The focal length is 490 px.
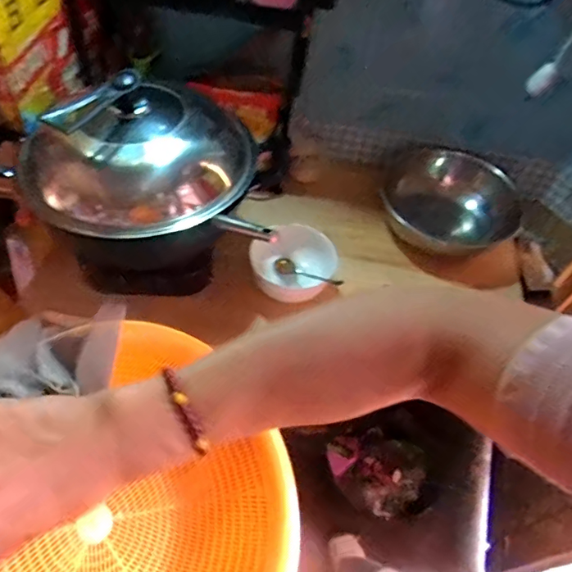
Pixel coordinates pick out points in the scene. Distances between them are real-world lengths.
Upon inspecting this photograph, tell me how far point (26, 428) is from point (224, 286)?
68.5 centimetres

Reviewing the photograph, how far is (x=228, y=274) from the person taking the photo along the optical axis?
946 millimetres

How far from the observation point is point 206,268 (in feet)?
3.06

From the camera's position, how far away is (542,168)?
1175mm

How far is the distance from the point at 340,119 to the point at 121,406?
1.15 meters

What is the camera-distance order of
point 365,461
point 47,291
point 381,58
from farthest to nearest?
point 365,461
point 381,58
point 47,291

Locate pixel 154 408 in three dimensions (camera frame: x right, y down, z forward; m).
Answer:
(-0.075, 0.070, 0.275)

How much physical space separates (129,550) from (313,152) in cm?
94.7

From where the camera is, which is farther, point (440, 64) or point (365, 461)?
point (365, 461)

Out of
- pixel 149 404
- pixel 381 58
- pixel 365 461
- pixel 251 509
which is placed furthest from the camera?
pixel 365 461

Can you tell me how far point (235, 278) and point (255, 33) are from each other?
0.46 metres

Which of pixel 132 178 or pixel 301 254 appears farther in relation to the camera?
pixel 301 254

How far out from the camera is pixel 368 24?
103.6 cm

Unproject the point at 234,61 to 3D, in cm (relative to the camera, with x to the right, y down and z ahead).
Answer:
(-10.4, -44.9, 98.9)

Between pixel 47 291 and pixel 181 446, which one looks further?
pixel 47 291

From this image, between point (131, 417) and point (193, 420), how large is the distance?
35 mm

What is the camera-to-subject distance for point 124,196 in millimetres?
739

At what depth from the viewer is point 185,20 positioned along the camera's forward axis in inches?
38.13

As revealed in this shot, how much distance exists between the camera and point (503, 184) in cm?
113.2

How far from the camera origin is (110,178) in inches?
28.75

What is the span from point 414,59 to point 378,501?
3.473 ft

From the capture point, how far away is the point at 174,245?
2.971 ft

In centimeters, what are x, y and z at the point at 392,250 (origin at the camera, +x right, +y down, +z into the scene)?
(21.7, -7.3, 103.1)
